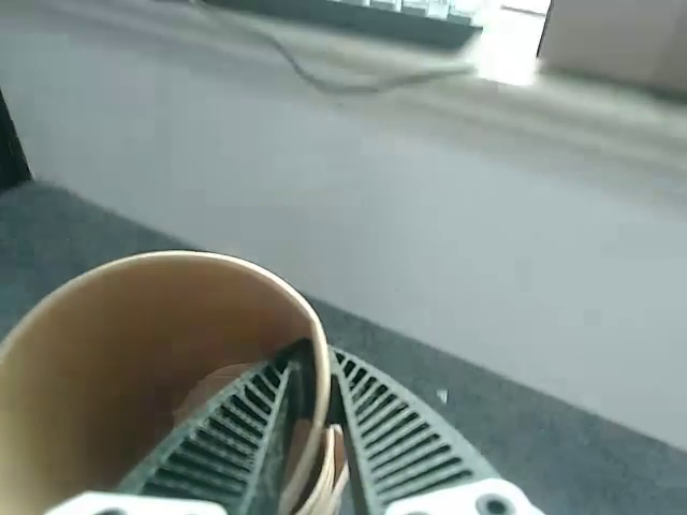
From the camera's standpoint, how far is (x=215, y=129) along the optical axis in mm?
427

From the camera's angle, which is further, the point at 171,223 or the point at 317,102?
the point at 171,223

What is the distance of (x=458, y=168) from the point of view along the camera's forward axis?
33.7 cm

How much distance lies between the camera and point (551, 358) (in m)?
0.395

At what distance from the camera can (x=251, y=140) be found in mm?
414

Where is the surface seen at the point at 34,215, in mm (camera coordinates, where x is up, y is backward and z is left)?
(48, -547, 362)

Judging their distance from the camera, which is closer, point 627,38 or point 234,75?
point 627,38

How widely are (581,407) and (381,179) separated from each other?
0.866 ft

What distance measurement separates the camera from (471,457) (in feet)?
0.285

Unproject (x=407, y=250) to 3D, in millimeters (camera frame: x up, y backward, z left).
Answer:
(6, -402, -43)

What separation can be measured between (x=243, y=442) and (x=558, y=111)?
24.3cm

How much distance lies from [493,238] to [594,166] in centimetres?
8.7

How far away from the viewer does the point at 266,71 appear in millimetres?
367

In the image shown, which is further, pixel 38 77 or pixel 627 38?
pixel 38 77

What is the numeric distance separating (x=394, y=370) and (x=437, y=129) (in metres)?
0.218

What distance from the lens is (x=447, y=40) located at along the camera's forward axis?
280mm

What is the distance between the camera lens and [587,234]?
0.320m

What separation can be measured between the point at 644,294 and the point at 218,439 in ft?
1.060

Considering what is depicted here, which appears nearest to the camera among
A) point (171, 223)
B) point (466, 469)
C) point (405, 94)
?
point (466, 469)

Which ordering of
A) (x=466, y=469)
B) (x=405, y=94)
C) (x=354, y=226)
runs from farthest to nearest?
(x=354, y=226), (x=405, y=94), (x=466, y=469)

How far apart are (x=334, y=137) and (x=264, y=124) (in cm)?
6.6

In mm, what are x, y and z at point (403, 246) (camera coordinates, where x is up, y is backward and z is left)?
(10, -401, -39)

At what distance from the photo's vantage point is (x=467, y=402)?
0.420 m
